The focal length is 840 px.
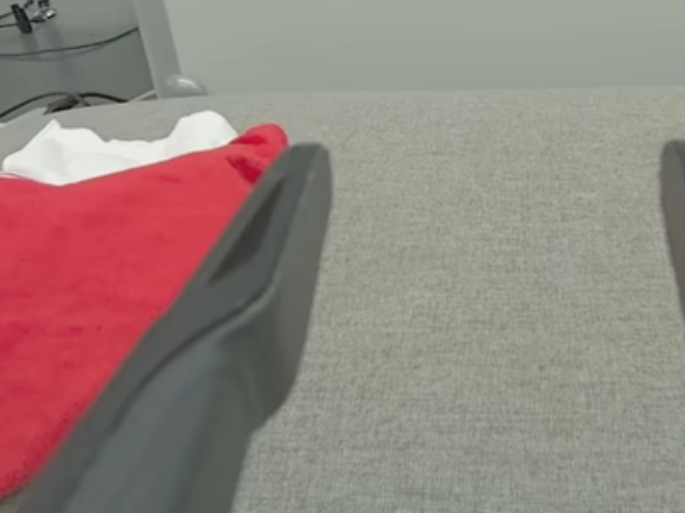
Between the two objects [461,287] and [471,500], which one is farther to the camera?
[461,287]

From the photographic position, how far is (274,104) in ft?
1.585

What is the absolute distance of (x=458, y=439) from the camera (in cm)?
26.8

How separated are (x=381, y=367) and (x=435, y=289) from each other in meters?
0.041

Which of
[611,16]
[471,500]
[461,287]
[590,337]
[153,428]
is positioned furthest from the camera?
[611,16]

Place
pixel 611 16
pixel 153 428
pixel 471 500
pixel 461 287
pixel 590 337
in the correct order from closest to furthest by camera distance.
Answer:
pixel 153 428 < pixel 471 500 < pixel 590 337 < pixel 461 287 < pixel 611 16

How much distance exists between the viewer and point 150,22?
2.458 feet

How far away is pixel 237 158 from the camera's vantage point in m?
0.336

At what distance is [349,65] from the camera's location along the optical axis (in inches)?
28.83

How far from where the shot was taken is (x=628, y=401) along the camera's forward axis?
0.871 feet

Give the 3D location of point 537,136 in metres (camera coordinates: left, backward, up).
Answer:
(-0.098, -0.403, 0.059)

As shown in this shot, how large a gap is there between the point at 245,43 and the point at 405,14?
0.152 metres

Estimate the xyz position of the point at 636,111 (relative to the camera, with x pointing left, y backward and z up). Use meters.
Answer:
(-0.155, -0.416, 0.075)

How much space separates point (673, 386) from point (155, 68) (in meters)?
0.625

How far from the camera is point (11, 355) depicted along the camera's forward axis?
0.280m

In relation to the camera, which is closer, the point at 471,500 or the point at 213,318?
the point at 213,318

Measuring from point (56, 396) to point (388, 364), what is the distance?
0.342 ft

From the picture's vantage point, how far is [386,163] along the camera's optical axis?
397 millimetres

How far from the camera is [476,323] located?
303mm

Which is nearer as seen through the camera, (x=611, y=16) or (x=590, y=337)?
(x=590, y=337)

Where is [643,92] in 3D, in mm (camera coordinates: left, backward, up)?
(-167, -436, 90)

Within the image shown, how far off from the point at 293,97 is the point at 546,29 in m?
0.278

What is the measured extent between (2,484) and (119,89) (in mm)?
1162
